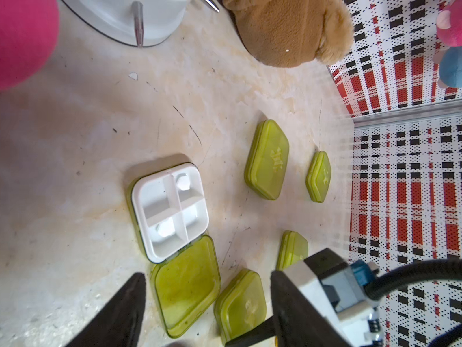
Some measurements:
<question>Is the white-trayed pillbox located at (169, 210) on the gripper's line, within 0.015 meters? Reply YES or NO.</question>
<answer>NO</answer>
<question>If we only count the gripper's forward direction, how far is the white-trayed pillbox located at (169, 210) from the fingertips? Round it.</question>
<answer>0.07 meters</answer>
